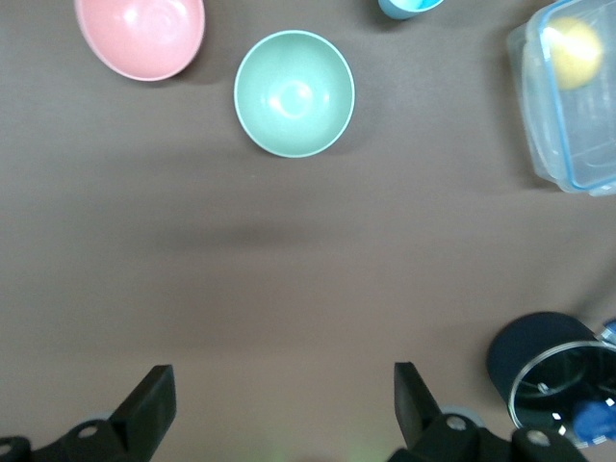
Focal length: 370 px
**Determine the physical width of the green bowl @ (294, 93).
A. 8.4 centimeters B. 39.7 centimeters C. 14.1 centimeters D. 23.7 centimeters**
C

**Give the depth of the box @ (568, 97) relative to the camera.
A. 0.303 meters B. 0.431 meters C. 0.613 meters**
B

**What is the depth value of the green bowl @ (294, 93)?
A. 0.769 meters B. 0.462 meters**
B

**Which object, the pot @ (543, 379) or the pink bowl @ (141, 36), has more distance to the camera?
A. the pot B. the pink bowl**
A

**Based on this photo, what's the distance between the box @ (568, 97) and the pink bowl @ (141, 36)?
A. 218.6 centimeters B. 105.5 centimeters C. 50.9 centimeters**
C

